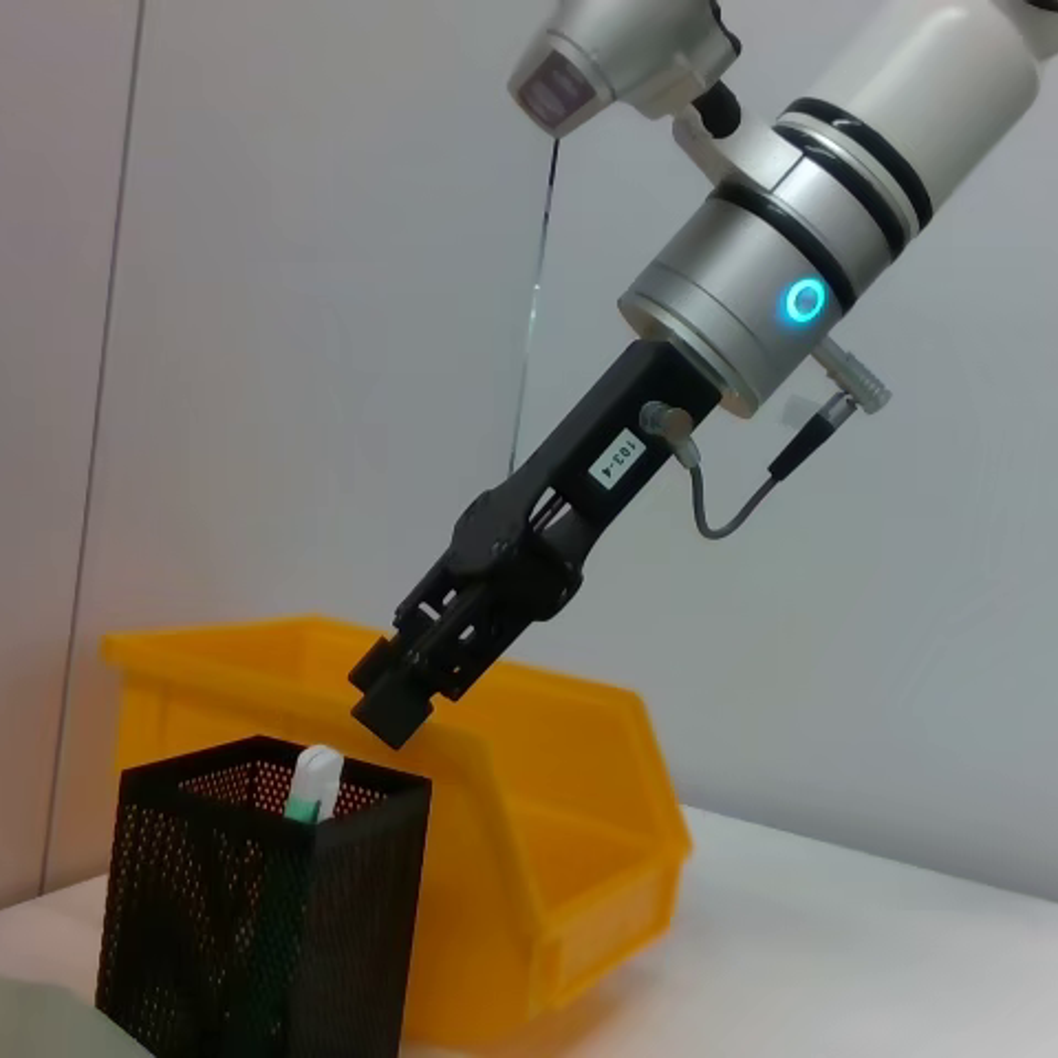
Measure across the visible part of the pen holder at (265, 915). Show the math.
Physical size: about 9.7 cm
Edges: (109, 885), (413, 922)
Apparent size = sqrt((413 - 109)^2 + (922 - 885)^2) = 306 px
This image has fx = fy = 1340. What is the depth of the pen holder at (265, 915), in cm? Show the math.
Depth = focal length * physical size / apparent size = 1340 * 9.7 / 306 = 42.5 cm
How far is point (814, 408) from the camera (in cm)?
86.7
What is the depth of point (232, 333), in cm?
65.8
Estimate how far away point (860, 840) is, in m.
0.872
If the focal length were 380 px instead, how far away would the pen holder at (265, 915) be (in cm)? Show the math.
Depth = focal length * physical size / apparent size = 380 * 9.7 / 306 = 12.0 cm
